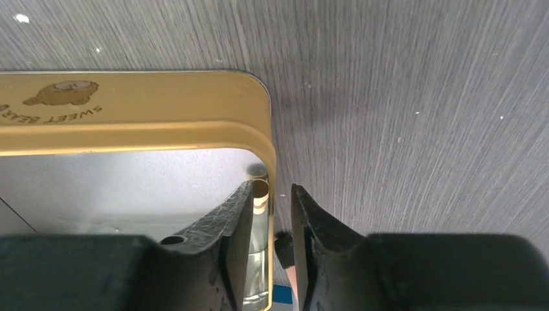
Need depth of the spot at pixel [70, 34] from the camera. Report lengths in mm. 124 millimetres.
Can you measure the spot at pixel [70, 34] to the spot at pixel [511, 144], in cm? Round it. 27 centimetres.
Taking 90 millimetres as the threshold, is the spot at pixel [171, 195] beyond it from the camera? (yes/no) Yes.
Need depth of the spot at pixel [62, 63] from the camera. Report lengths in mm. 132 millimetres.
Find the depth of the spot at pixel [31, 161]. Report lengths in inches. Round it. 7 inches.
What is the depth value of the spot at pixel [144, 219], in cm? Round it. 22 centimetres.
